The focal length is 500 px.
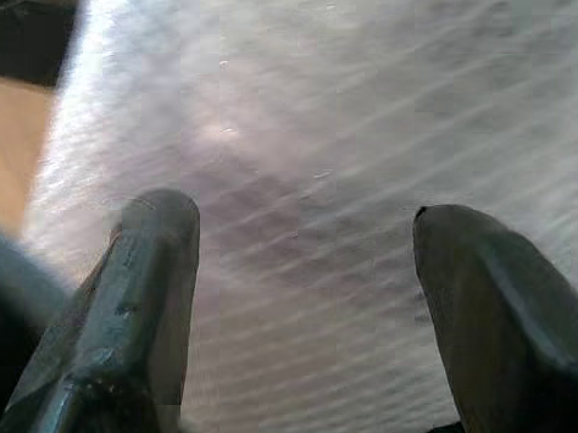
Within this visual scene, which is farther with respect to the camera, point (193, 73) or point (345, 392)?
point (345, 392)

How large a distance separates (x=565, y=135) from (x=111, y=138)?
0.385 feet

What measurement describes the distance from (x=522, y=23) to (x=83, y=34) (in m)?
0.106

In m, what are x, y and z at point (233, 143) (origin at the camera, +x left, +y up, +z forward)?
(0.014, 0.019, 0.125)

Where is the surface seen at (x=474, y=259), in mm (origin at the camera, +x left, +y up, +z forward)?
(-28, -6, 77)

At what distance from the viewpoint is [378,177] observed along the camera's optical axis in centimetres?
12.2

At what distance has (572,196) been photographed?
136 millimetres

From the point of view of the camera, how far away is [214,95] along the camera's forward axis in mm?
125

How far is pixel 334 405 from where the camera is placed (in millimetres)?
182

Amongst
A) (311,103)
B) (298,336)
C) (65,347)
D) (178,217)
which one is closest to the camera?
(65,347)

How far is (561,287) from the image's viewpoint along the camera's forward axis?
0.226 feet

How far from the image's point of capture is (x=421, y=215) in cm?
10.0

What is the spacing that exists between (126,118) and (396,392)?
0.122 metres

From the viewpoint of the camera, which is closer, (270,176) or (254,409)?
(270,176)

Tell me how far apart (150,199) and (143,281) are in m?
0.033

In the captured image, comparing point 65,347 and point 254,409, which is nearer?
point 65,347

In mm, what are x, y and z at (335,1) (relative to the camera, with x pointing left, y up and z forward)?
(-10, 48, 109)

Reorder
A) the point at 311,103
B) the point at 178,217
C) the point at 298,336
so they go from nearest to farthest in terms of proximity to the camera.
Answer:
the point at 178,217 < the point at 311,103 < the point at 298,336

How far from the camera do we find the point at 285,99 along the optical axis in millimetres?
118

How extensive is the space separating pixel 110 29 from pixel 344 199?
0.246 feet

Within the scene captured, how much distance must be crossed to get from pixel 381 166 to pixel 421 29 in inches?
1.27

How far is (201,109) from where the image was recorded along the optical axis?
0.127 meters

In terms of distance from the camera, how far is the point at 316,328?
161 millimetres
